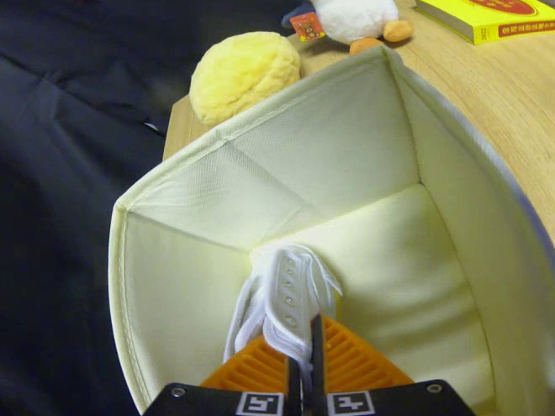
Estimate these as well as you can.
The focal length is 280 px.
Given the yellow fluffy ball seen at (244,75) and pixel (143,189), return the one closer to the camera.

pixel (143,189)

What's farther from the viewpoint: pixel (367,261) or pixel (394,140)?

pixel (367,261)

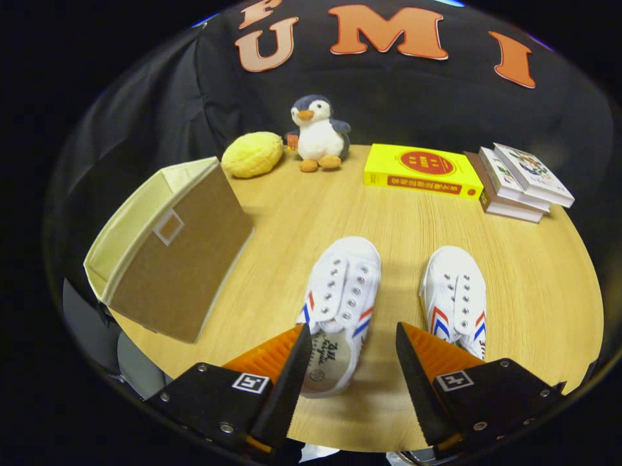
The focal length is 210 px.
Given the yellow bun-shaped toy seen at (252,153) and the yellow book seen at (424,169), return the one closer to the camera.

yellow book

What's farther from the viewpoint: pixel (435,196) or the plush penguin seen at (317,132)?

plush penguin seen at (317,132)

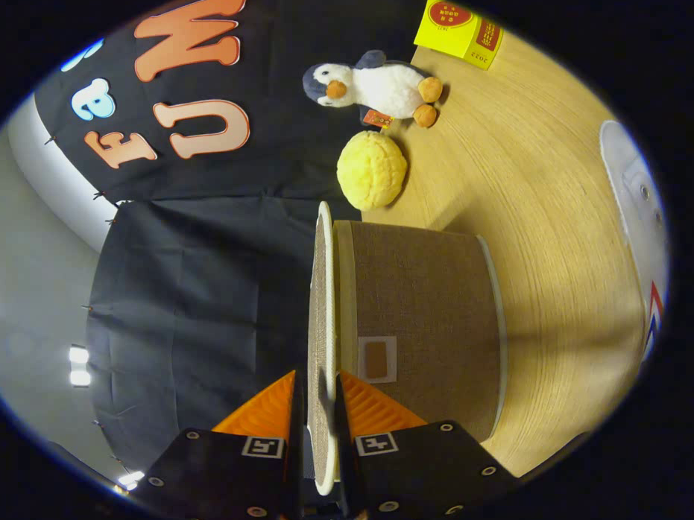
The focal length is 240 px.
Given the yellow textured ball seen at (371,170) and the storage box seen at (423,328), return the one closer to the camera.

storage box

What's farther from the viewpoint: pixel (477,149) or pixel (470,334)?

pixel (477,149)

